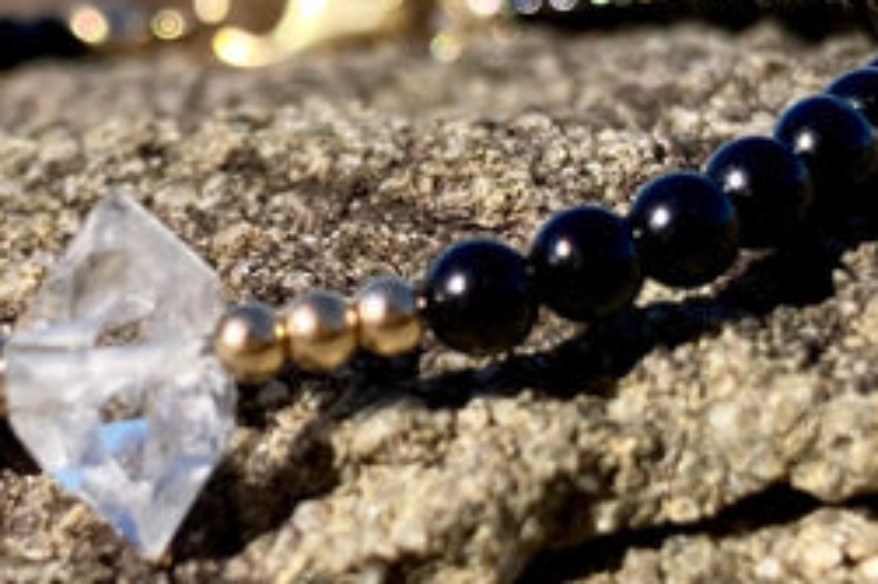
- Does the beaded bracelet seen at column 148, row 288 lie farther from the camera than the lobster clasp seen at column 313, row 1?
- no
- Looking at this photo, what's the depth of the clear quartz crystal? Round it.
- Maybe 6 inches.
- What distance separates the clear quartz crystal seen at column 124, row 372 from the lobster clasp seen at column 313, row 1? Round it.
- It comes to 2 inches.
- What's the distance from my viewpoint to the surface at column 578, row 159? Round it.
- It's roughly 6 inches from the lens.
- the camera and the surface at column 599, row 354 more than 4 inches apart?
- yes
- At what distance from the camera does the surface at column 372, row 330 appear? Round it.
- That's 6 inches.
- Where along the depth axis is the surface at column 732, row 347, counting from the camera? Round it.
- 6 inches from the camera.
